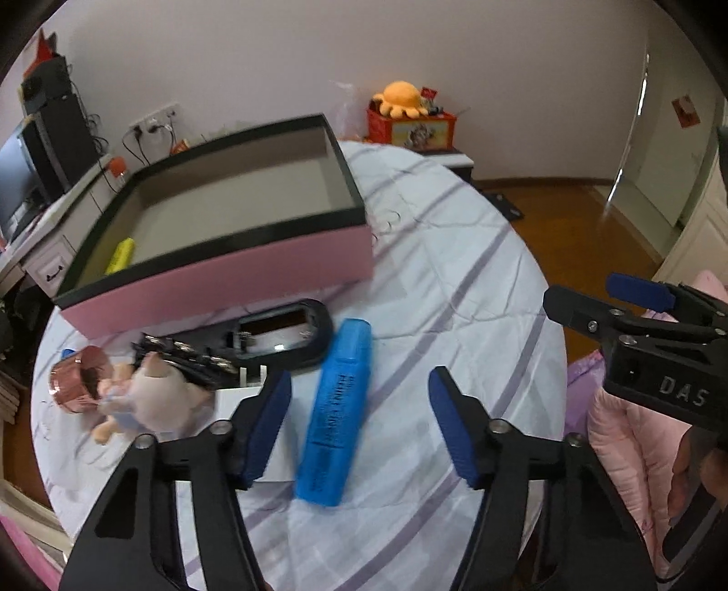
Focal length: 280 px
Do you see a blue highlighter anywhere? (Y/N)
Y
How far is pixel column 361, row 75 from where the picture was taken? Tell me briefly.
Its depth is about 34.8 in.
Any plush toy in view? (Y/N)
Y
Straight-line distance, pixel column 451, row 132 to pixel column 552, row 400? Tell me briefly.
roughly 45.7 in
